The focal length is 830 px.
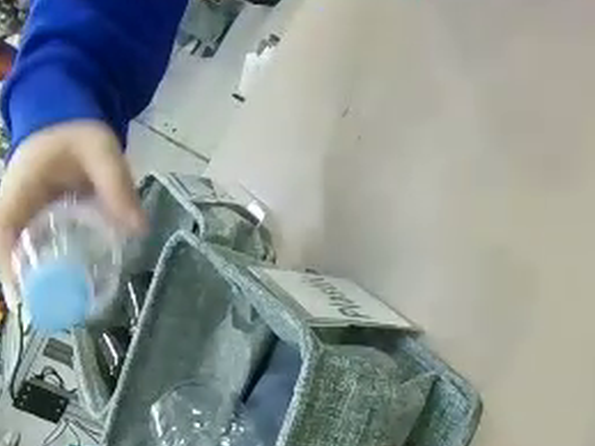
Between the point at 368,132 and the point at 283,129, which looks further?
the point at 283,129

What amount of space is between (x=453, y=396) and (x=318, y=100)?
0.48 m

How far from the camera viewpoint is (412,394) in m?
0.44

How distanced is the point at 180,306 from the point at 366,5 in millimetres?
417

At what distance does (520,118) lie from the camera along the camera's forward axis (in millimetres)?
548

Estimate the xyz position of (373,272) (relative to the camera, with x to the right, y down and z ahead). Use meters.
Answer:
(0.057, 0.037, 0.617)

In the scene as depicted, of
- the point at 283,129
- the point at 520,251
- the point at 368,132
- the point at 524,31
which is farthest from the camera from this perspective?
the point at 283,129

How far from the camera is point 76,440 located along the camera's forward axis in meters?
2.53

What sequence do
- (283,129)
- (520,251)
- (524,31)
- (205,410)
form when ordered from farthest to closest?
(283,129)
(205,410)
(524,31)
(520,251)

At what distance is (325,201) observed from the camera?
2.446 ft

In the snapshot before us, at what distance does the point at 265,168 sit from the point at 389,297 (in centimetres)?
35.5

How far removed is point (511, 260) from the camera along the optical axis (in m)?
0.49

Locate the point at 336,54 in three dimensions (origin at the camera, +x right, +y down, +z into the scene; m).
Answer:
(0.041, -0.186, 0.897)

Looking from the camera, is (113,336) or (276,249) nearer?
(276,249)

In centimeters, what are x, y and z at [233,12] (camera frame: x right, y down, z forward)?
(-42.8, -138.3, 531.4)

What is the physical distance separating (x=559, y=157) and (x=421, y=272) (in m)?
0.13

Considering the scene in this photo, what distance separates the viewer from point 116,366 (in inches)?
34.22

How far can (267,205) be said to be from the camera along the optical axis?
0.85 metres

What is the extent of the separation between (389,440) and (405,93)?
36.5cm

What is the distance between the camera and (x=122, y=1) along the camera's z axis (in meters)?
0.60

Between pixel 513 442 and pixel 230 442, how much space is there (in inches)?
9.66

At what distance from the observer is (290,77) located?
980 mm
